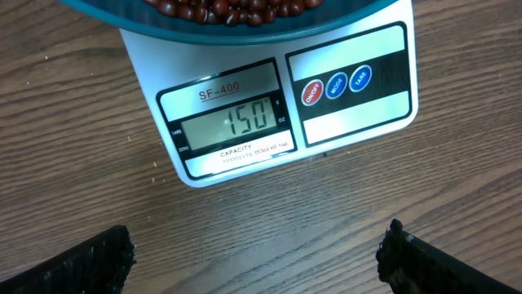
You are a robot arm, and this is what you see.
gripper advance to level with the scale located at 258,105 (centimeters) ... 7.6
forward reach from the jaw tips to the display located at 245,118 (centimeters) ... 7.4
the display located at 245,118 left-right offset relative to the gripper (centimeters; positive means left) ... +0.9
wrist-cam end effector alignment to the scale (centimeters; use signs: + is left and down) ... +0.2, -2.7
Image-frame vertical shift to point the gripper at the display located at 245,118 ... up
